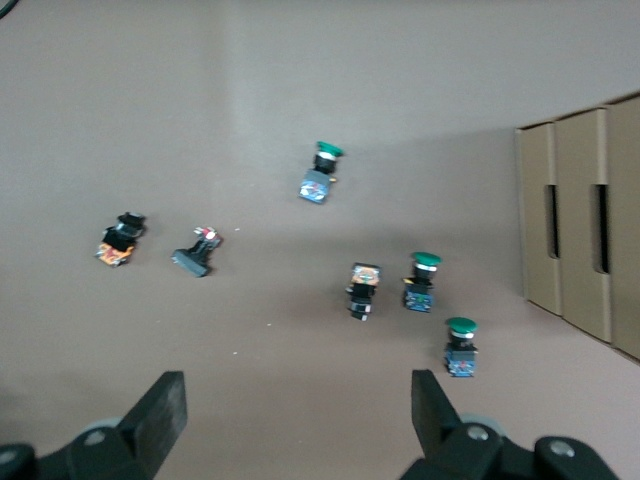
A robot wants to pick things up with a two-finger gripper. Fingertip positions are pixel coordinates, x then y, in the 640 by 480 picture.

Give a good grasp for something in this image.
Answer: [[339, 285], [380, 293]]

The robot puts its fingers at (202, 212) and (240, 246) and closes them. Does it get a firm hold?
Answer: No

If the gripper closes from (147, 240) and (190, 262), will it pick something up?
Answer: No

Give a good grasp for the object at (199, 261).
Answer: [[190, 223], [217, 277]]

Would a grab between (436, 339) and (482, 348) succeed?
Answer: Yes

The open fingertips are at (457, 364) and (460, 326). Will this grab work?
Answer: No

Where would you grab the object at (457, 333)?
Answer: [[438, 344], [479, 346]]

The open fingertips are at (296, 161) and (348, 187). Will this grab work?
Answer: Yes

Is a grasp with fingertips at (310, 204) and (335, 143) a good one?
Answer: Yes

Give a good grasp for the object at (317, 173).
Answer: [[302, 165], [341, 182]]

